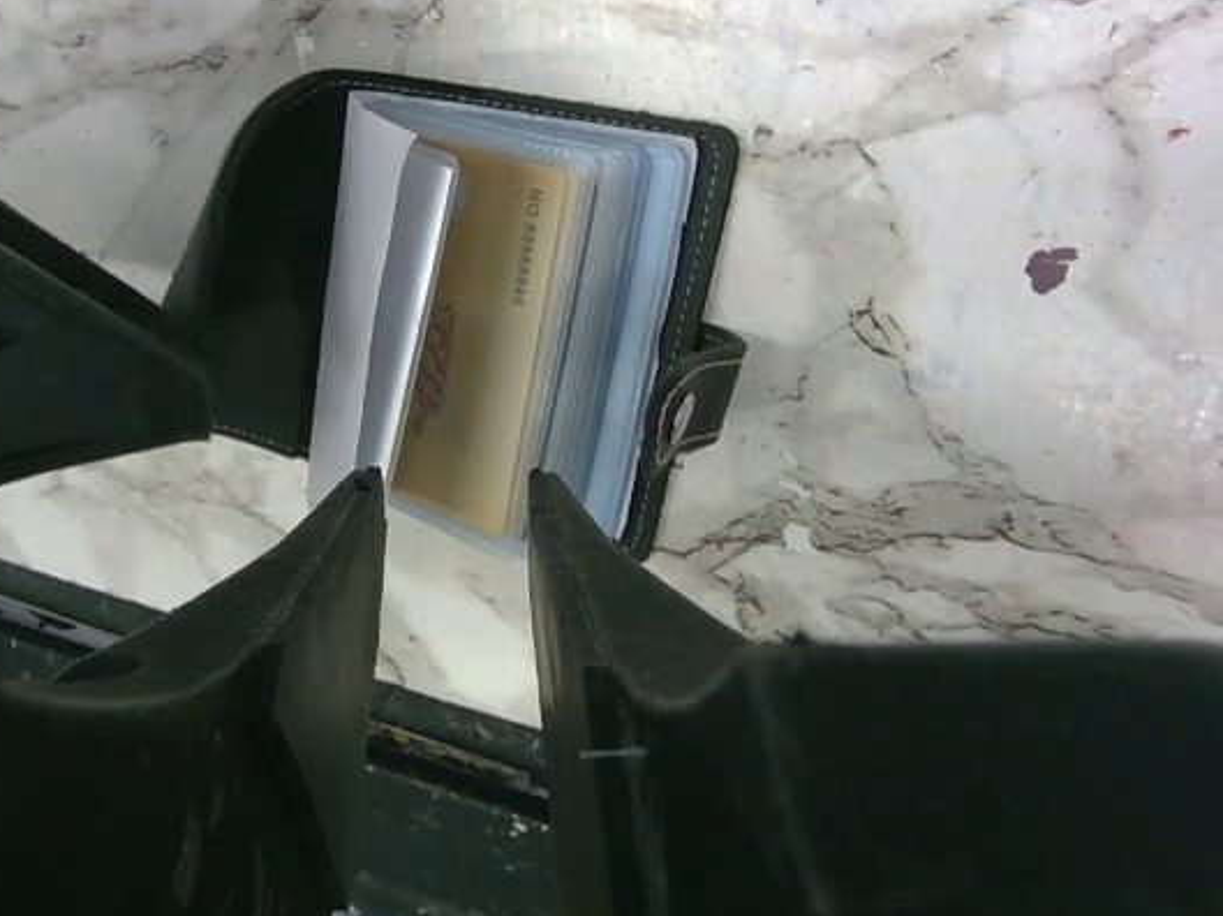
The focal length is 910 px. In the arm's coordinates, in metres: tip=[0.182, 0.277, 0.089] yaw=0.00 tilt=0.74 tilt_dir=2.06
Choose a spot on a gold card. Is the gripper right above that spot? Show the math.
Gold card: pixel (479, 348)
Going straight down, the gripper lands at: (580, 398)
Offset right in the picture: about -0.020 m
Offset up in the picture: about 0.013 m
Picture right, in the arm's axes = (cos(yaw), sin(yaw)) = (cos(0.00), sin(0.00)) = (1.000, 0.000)
Picture up, in the arm's axes = (-sin(yaw), cos(yaw)) = (0.000, 1.000)
Move = offset right * picture right + offset up * picture up = -0.020 * (1.000, 0.000) + 0.013 * (0.000, 1.000) = (-0.020, 0.013) m
Goal = tip + move = (0.182, 0.277) + (-0.020, 0.013) = (0.162, 0.290) m
Length of the move = sqrt((-0.020)^2 + 0.013^2) = 0.024 m
Lined up (within 0.02 m)? 0.024 >= 0.02, so no
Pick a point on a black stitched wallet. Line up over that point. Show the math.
Black stitched wallet: pixel (269, 276)
Going straight down, the gripper lands at: (580, 398)
Offset right in the picture: about -0.075 m
Offset up in the picture: about 0.027 m
Picture right, in the arm's axes = (cos(yaw), sin(yaw)) = (cos(0.00), sin(0.00)) = (1.000, 0.000)
Picture up, in the arm's axes = (-sin(yaw), cos(yaw)) = (0.000, 1.000)
Move = offset right * picture right + offset up * picture up = -0.075 * (1.000, 0.000) + 0.027 * (0.000, 1.000) = (-0.075, 0.027) m
Goal = tip + move = (0.182, 0.277) + (-0.075, 0.027) = (0.107, 0.304) m
Length of the move = sqrt((-0.075)^2 + 0.027^2) = 0.080 m
Lined up already (within 0.02 m)? 0.080 >= 0.02, so no
